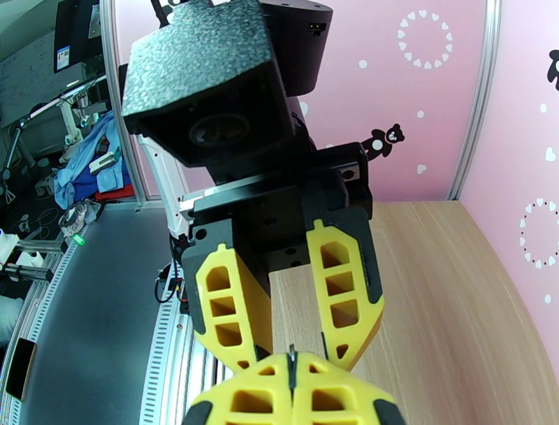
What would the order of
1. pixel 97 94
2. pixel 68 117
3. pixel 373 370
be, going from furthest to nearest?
pixel 68 117 > pixel 97 94 > pixel 373 370

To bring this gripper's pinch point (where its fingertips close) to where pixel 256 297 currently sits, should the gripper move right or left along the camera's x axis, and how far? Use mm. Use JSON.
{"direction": "left", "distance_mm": 18}

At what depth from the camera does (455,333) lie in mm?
500

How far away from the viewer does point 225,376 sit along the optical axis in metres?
0.45

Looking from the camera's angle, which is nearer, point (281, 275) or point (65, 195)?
point (281, 275)

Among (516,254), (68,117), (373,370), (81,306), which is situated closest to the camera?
(373,370)

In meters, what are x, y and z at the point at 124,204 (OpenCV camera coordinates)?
(-0.511, -0.052, 0.798)

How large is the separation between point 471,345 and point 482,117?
2.167 feet

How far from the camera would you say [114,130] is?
841mm

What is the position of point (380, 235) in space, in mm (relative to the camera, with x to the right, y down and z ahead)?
(227, 35, 725)

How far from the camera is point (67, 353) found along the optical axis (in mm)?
417

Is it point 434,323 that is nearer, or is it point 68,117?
point 434,323

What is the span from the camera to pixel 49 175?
208.4 cm

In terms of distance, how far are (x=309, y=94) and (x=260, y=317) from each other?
0.67m

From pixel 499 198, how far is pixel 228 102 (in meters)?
0.87

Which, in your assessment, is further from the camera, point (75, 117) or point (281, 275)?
point (75, 117)

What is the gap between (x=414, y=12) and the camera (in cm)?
55.2

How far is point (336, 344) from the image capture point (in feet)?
0.34

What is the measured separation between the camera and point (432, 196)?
91.3 centimetres

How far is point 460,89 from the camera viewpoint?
0.69m

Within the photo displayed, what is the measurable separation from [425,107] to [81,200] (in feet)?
3.51

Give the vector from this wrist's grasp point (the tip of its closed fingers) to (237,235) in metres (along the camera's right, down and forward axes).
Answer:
(-0.027, -0.042, 0.048)

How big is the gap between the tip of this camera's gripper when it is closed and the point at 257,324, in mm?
37

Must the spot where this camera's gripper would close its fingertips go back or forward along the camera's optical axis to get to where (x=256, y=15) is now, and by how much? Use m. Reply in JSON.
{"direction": "back", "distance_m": 0.027}

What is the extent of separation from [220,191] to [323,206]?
0.05 metres

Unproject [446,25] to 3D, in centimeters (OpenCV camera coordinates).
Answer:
(42.4, -53.4, 56.8)

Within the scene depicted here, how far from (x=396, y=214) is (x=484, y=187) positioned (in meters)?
0.31
